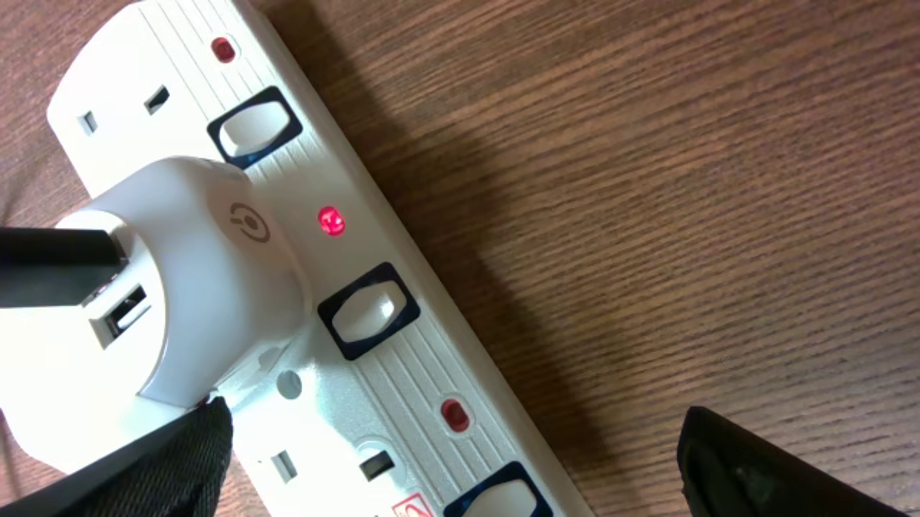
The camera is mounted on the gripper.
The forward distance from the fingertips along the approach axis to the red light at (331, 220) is 3.2 centimetres.
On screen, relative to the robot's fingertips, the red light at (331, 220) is higher.
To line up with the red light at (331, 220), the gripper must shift left.
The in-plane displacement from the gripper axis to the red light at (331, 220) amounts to 3.0 centimetres to the left and 3.3 centimetres up.
